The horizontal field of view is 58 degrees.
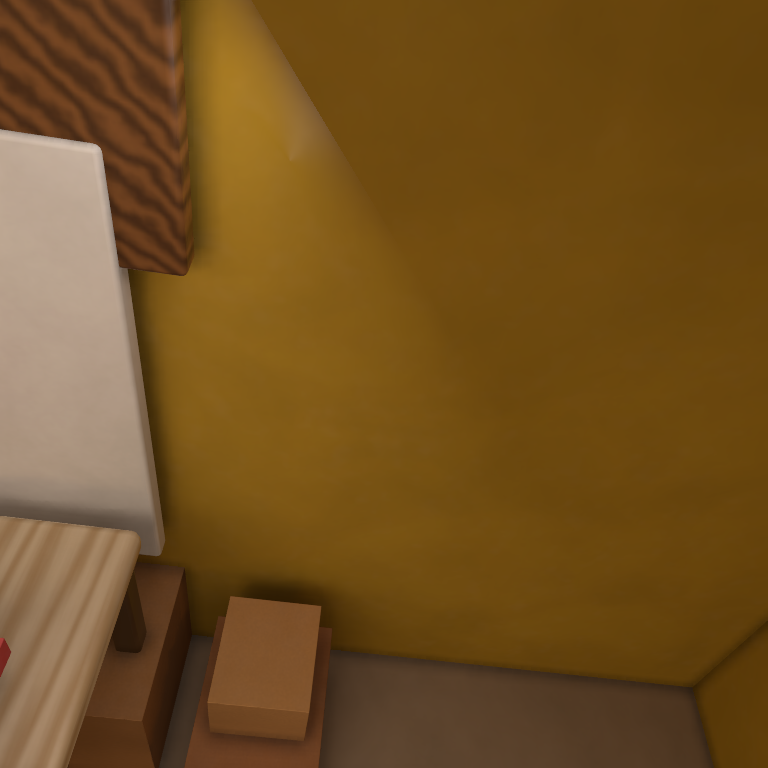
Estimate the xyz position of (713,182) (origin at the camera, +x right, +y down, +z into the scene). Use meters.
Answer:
(0.464, -0.284, 0.982)

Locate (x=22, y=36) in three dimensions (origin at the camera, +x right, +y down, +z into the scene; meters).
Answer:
(-0.423, -0.406, 0.816)

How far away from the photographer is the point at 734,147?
3.101 ft

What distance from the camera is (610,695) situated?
6.855 ft

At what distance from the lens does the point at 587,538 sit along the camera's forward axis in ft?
5.276

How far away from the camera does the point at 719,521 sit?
154.1 cm

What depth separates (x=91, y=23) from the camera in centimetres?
80.3

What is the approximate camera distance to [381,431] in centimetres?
137.9

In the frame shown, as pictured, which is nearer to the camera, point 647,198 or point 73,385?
point 647,198

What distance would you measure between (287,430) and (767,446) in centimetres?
94.2

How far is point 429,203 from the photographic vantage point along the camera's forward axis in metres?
1.024

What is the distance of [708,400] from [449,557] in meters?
0.714

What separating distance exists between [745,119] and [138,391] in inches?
40.47

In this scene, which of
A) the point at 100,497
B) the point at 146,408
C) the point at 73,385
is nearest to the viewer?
the point at 73,385

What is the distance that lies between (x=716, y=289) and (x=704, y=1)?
44.2cm

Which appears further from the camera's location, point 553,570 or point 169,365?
point 553,570

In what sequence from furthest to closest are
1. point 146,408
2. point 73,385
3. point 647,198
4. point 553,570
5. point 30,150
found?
point 553,570 → point 146,408 → point 73,385 → point 647,198 → point 30,150

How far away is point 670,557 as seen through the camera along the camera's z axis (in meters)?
1.649

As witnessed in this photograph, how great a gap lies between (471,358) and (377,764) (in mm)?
1246

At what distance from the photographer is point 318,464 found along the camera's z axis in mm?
1460

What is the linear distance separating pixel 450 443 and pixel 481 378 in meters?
0.188

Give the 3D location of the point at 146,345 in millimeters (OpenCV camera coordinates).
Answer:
(-424, -69, 1245)

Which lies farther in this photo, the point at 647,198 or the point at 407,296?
the point at 407,296
